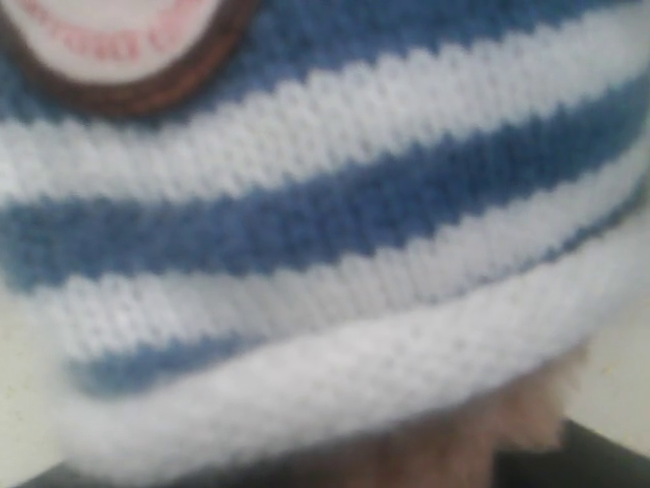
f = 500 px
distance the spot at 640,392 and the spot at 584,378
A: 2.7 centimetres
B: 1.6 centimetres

B

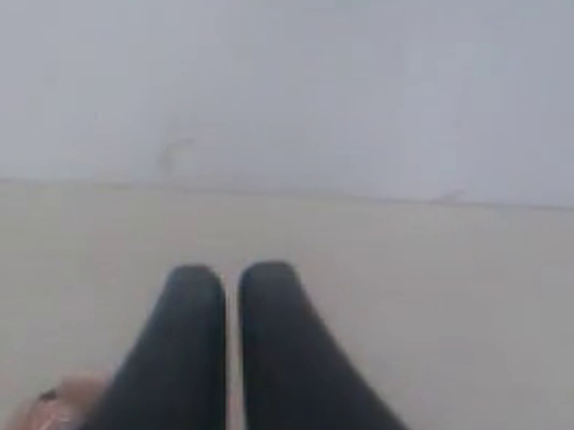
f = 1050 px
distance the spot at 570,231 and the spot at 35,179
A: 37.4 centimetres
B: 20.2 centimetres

A

